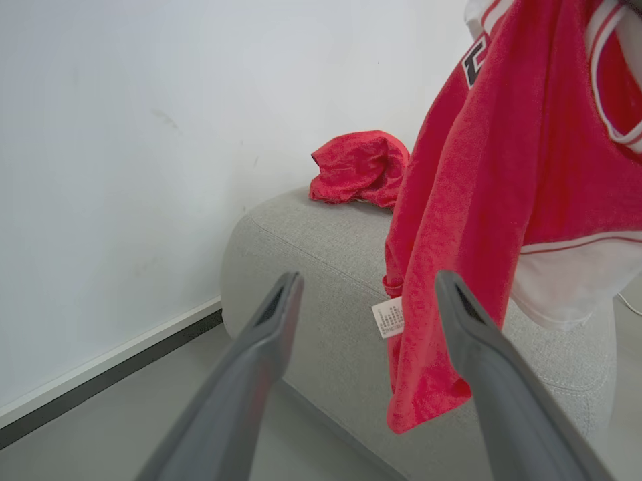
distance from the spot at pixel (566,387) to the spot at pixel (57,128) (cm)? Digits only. 63.0
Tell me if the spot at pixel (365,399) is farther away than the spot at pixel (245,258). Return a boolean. False
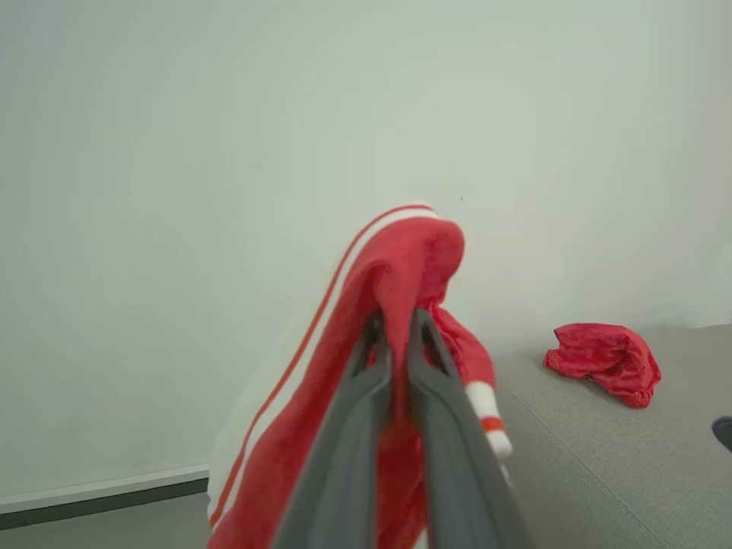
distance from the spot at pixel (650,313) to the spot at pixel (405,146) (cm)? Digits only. 98.9
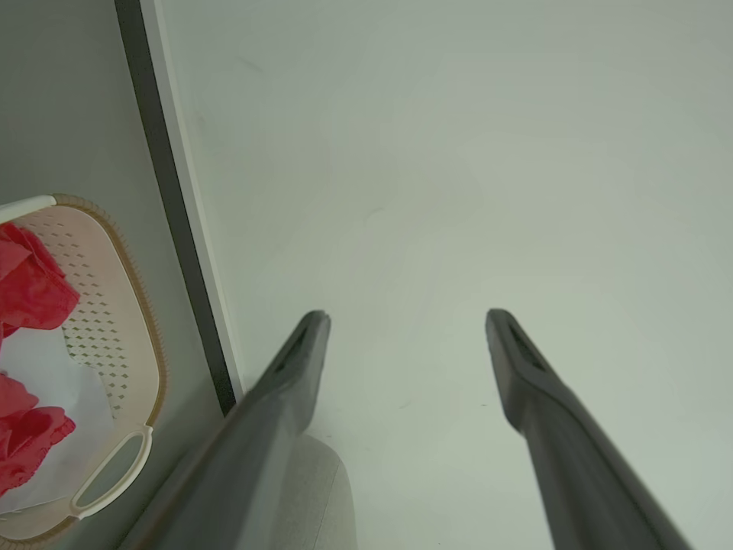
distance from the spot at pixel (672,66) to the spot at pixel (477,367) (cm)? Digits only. 56.1
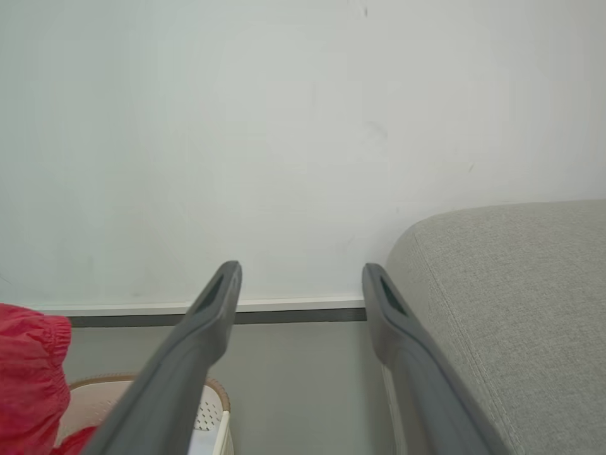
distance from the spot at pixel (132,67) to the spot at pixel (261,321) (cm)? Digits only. 56.3
